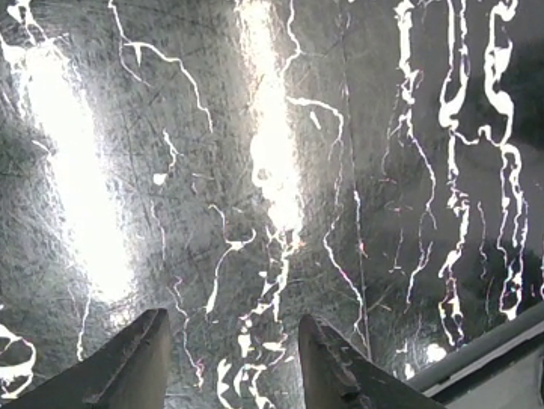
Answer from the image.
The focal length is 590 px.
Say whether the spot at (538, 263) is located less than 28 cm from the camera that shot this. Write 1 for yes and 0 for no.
0
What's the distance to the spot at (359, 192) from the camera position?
~34.5 cm
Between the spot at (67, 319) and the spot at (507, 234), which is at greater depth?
The spot at (507, 234)
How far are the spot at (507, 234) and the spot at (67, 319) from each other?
~31.0 cm
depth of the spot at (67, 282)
~26.6 cm
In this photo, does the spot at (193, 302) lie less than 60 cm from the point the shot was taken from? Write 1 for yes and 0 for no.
1
